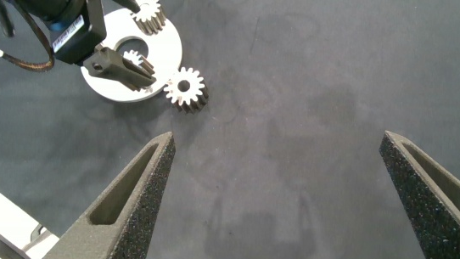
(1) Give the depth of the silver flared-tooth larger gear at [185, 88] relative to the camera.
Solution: approximately 0.359m
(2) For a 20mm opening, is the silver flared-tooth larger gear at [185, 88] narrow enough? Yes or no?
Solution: no
